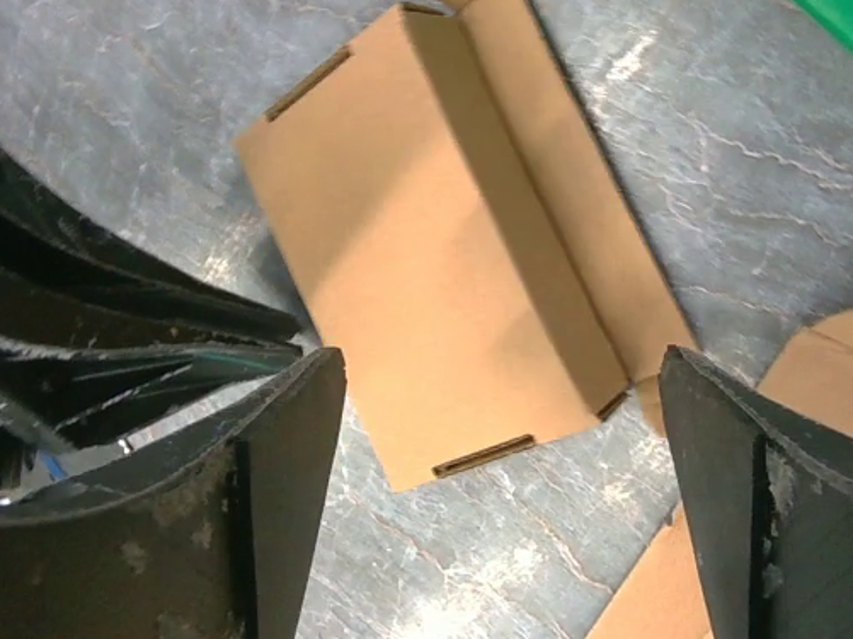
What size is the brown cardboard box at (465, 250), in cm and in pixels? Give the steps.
True span ~ 12.9 cm
Edges: (361, 32), (555, 438)
Span in the image = sqrt((555 - 361)**2 + (438 - 32)**2) = 450 px
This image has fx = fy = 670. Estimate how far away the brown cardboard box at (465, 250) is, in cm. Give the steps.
Depth = focal length * true span / span in the image = 670 * 12.9 / 450 = 19.2 cm
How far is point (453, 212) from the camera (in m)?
0.189
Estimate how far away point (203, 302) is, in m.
0.229
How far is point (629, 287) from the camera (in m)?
0.199
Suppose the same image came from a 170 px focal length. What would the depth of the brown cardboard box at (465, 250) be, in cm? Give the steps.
Depth = focal length * true span / span in the image = 170 * 12.9 / 450 = 4.9 cm
